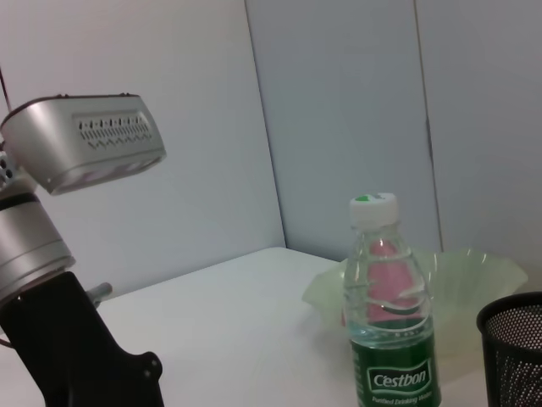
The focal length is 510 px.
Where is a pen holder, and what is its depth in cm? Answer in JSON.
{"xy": [511, 348], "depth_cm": 27.9}
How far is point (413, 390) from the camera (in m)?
0.349
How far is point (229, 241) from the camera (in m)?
0.954
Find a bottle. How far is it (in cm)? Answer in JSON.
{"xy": [389, 331], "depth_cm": 34.6}
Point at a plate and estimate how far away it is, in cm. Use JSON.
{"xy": [474, 280], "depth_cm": 56.8}
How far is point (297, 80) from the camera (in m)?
0.836
